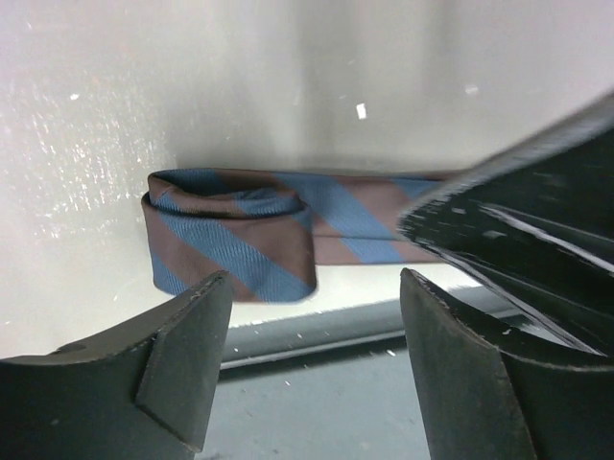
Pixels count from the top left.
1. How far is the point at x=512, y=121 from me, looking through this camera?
The camera is 21.1 cm from the point at x=512, y=121.
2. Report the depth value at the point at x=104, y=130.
The depth is 18.7 cm.
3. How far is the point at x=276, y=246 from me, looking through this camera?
Depth: 16.5 cm.
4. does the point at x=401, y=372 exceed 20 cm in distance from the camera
Yes.
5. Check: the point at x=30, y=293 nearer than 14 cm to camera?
No.
